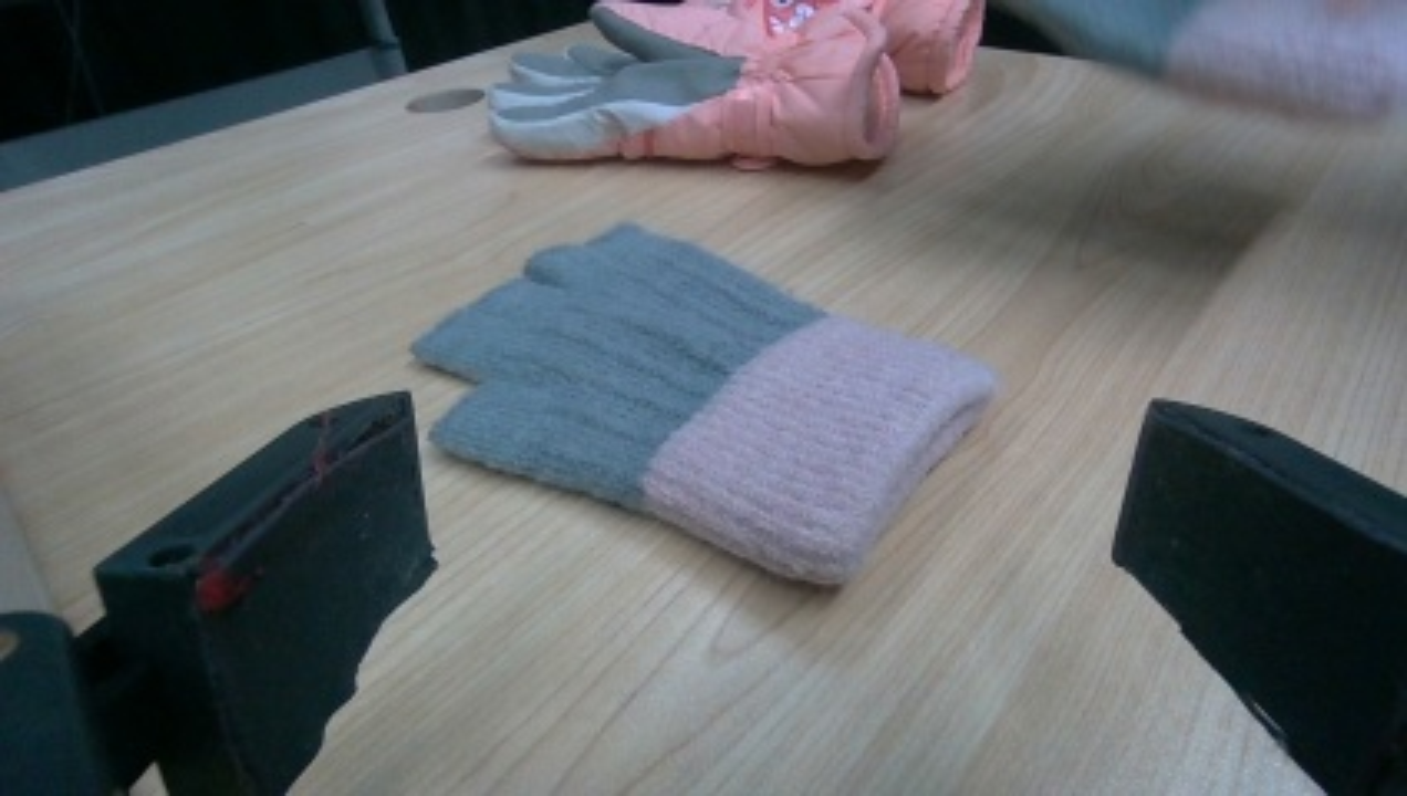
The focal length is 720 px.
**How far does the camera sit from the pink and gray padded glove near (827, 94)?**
The camera is 289 millimeters from the pink and gray padded glove near (827, 94).

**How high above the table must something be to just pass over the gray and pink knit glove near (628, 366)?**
Its top is 20 millimeters up.

